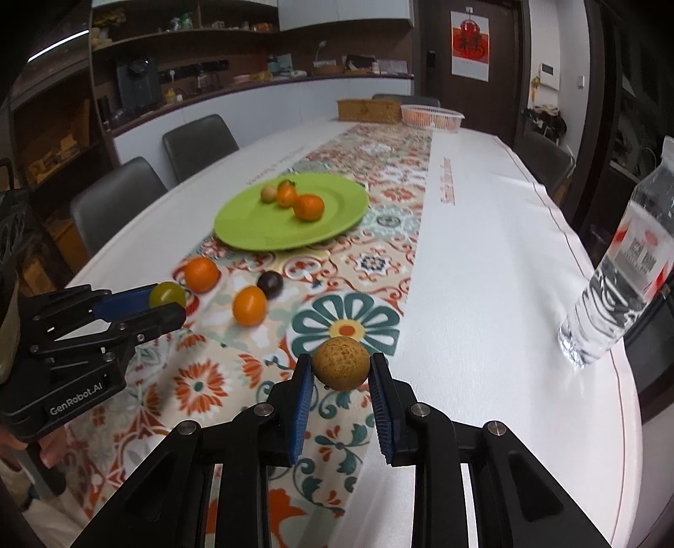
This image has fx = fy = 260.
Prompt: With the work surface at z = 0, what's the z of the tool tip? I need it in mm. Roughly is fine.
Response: 59 millimetres

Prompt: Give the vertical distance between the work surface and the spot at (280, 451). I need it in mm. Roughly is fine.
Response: 102 millimetres

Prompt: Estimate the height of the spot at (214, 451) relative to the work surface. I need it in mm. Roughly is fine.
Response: 104 millimetres

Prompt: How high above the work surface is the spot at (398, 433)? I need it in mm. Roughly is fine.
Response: 97 millimetres

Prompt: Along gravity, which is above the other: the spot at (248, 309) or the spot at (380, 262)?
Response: The spot at (248, 309)

